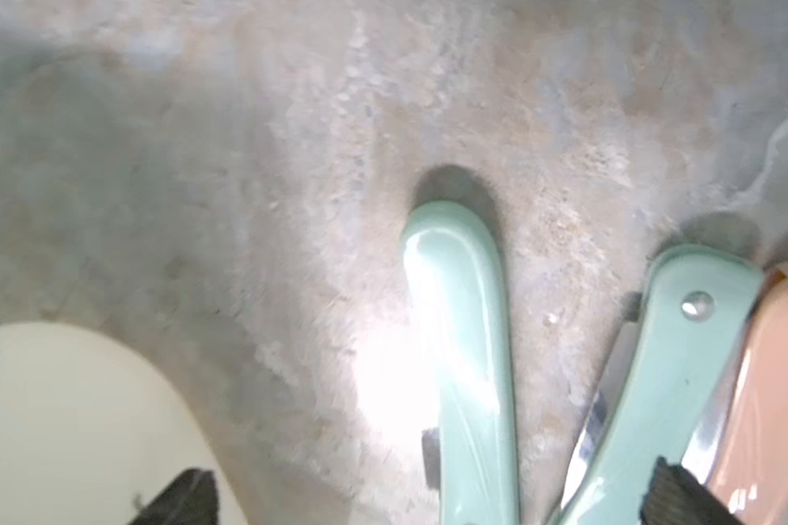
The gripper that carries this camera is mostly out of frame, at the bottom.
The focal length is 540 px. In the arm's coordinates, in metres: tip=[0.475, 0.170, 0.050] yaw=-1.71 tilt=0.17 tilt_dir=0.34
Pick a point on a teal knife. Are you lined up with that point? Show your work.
Teal knife: pixel (452, 265)
Spot straight below the gripper: (433, 365)
Error right in the picture ≈ 0.004 m
Error up in the picture ≈ 0.025 m
Picture right, in the arm's axes = (cos(yaw), sin(yaw)) = (cos(-1.71), sin(-1.71)) = (-0.139, -0.990)
Picture up, in the arm's axes = (-sin(yaw), cos(yaw)) = (0.990, -0.139)
Move = error right × picture right + error up × picture up = 0.004 × (-0.139, -0.990) + 0.025 × (0.990, -0.139) = (0.024, -0.007) m
Goal = tip + move = (0.475, 0.170) + (0.024, -0.007) = (0.499, 0.163) m
Length of the move = √(0.024² + (-0.007)²) = 0.025 m
Lined up (within 0.02 m)? 0.025 ≥ 0.02, so no
